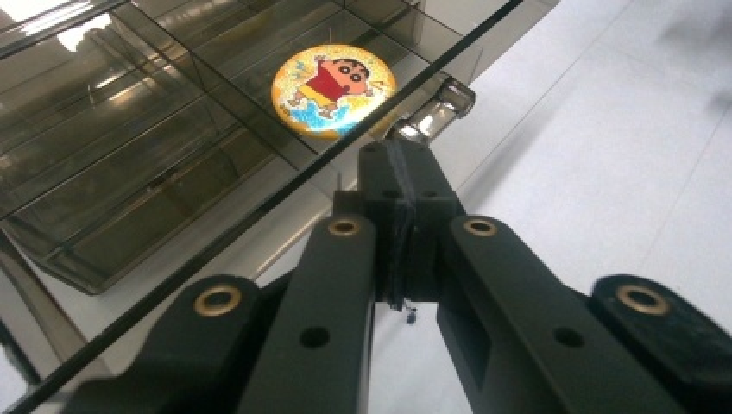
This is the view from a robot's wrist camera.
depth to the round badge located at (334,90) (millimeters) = 128
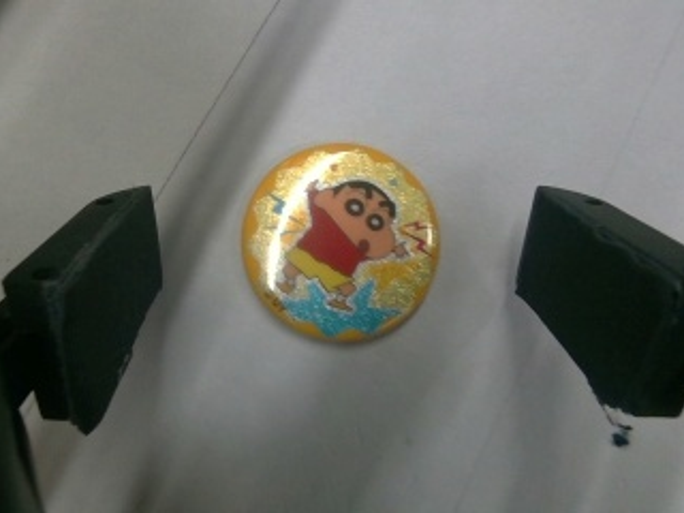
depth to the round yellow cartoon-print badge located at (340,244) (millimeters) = 101
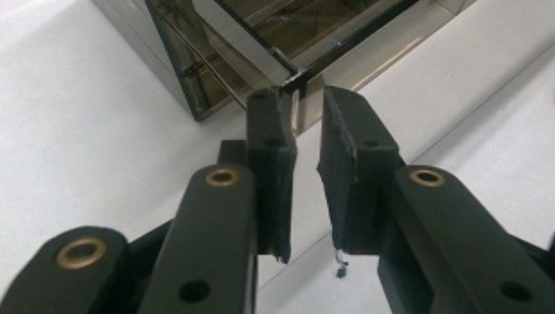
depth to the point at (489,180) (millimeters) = 178
